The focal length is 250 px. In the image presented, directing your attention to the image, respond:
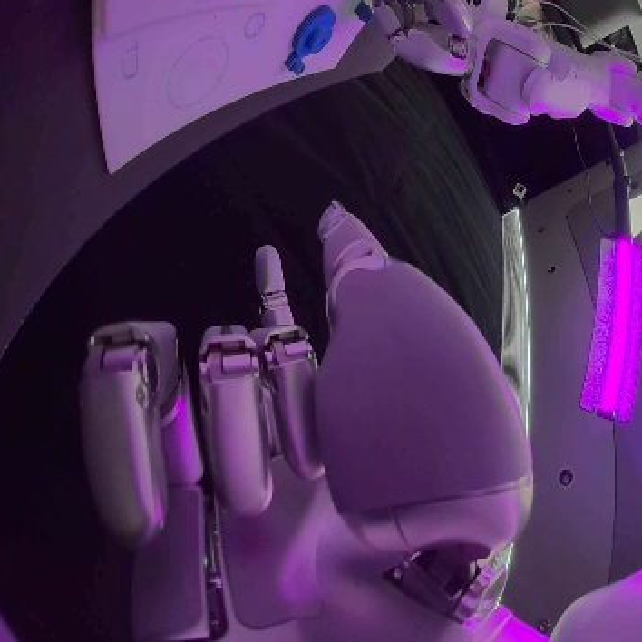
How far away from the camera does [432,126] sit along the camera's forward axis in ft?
4.823

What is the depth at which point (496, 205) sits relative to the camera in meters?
2.241

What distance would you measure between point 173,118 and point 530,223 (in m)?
2.928

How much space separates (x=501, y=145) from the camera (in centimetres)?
187.4

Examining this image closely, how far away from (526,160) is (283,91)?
9.558 feet

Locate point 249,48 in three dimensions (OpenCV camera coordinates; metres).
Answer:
(-0.074, -0.208, 0.172)

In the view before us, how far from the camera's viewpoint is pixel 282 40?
196mm

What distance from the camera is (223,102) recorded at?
21.5cm

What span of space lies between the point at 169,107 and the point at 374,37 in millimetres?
424

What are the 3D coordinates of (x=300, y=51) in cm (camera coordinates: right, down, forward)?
(-2.9, -25.2, 21.8)

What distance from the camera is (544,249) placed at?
1.568m

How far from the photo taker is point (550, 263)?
1458mm

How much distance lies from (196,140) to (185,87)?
0.319 ft

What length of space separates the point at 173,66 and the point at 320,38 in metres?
0.177

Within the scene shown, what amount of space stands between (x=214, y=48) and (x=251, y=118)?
0.592 feet

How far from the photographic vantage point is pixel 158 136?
0.174 metres

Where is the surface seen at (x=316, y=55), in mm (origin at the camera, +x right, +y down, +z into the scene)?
(-12, -306, 271)

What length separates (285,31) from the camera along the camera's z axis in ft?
0.610
